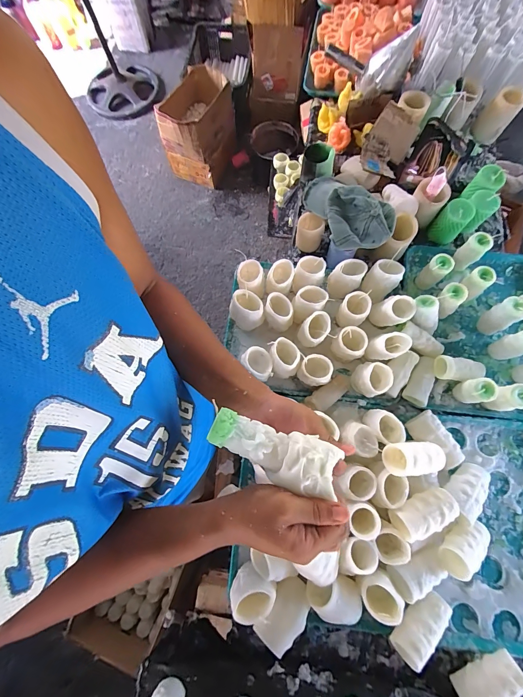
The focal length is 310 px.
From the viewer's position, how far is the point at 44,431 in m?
0.24

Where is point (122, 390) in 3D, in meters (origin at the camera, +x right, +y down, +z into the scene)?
(-0.131, 0.039, 0.292)

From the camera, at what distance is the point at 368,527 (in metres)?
0.56

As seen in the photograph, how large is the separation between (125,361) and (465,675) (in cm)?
80.6

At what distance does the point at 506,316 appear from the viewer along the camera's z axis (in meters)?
0.70

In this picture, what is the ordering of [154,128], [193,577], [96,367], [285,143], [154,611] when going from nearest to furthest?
[96,367] < [193,577] < [154,611] < [285,143] < [154,128]

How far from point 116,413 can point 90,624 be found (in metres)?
1.23

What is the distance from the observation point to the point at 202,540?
312 millimetres

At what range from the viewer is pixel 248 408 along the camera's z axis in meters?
0.38

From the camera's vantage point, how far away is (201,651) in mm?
590

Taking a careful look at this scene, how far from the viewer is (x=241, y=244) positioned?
5.299ft

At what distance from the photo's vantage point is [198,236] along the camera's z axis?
1629 millimetres

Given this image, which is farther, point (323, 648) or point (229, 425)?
point (323, 648)

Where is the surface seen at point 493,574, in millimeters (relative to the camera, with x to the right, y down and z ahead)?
(471, 459, 627)

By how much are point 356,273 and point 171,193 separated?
1.39 meters

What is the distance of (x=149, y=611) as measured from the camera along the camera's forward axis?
109.5 centimetres

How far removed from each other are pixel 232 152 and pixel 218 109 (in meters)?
0.19

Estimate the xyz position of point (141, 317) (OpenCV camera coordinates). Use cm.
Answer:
(-11.8, -3.0, 30.5)

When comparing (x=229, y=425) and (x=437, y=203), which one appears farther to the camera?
(x=437, y=203)

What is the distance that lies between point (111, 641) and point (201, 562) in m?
0.37

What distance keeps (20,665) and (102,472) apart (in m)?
1.50

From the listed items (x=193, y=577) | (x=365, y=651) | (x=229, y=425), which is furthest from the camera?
(x=193, y=577)

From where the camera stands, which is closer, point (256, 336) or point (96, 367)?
point (96, 367)
